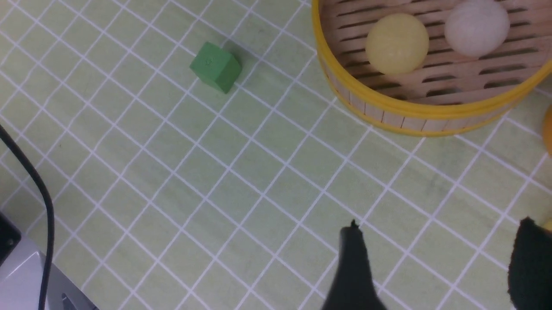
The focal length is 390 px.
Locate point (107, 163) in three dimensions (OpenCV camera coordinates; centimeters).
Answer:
(-20.0, 0.1, 44.4)

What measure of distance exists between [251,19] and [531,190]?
0.33 meters

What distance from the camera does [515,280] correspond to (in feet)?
0.35

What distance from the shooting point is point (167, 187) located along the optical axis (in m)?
0.42

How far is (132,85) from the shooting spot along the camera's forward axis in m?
0.46

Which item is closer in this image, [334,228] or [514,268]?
[514,268]

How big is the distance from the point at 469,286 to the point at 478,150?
12.4 centimetres

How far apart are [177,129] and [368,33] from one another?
22.6cm

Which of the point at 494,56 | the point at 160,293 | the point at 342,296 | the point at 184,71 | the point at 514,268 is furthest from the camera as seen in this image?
the point at 184,71

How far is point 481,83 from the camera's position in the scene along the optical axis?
353 millimetres

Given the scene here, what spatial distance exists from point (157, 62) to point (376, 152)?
0.27m

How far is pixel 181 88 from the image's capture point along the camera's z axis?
0.45 metres

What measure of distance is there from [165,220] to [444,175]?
0.28 metres

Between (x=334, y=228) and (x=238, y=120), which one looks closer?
(x=334, y=228)

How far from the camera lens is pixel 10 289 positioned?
1.425 ft

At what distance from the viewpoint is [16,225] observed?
1.477ft

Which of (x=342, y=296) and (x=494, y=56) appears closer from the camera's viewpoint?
(x=342, y=296)

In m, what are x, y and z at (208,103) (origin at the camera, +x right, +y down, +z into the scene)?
(-0.084, -0.066, 0.434)

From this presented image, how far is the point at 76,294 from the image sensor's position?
0.42 metres

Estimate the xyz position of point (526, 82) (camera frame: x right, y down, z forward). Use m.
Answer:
(0.191, -0.063, 0.309)

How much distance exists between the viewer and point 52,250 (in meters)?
0.43

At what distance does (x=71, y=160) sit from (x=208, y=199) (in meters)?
0.18

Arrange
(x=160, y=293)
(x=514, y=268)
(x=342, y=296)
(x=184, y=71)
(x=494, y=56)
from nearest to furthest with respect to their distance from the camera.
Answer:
(x=342, y=296), (x=514, y=268), (x=494, y=56), (x=160, y=293), (x=184, y=71)
